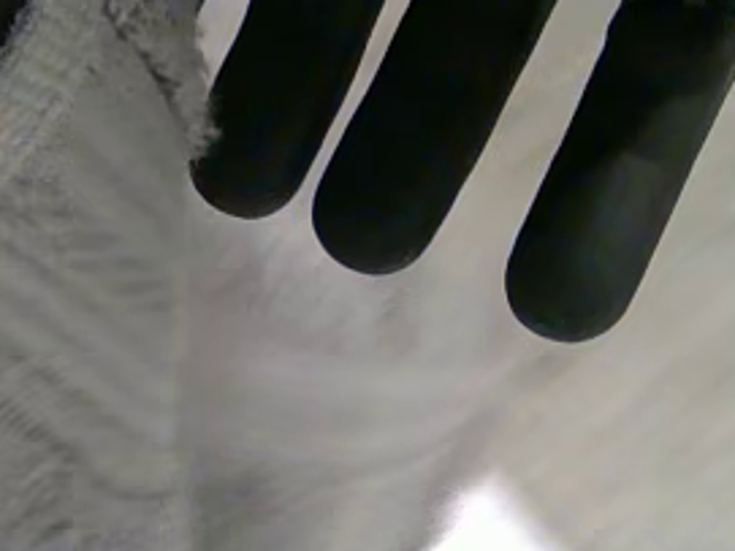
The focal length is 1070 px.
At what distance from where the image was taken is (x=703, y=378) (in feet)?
1.86

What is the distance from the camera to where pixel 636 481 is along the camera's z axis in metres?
0.58

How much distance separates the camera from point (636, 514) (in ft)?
1.91

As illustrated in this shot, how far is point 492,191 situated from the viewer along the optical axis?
1.988ft

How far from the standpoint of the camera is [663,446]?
1.891 ft

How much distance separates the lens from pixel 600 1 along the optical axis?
583mm

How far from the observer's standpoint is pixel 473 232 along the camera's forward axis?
0.61 meters

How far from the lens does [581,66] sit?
0.59 m

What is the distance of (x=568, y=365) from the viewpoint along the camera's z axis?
0.59 m
